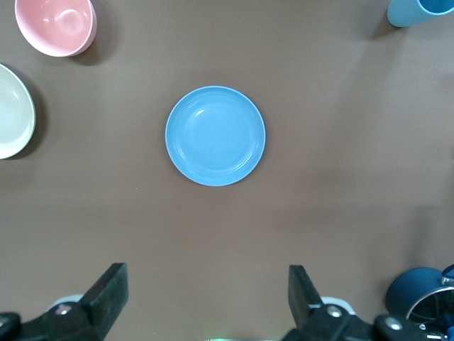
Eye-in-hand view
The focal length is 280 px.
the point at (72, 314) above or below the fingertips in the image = below
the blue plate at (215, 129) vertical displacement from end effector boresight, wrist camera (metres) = 0.098 up
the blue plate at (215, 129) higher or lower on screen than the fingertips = higher
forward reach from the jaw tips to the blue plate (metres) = 0.414
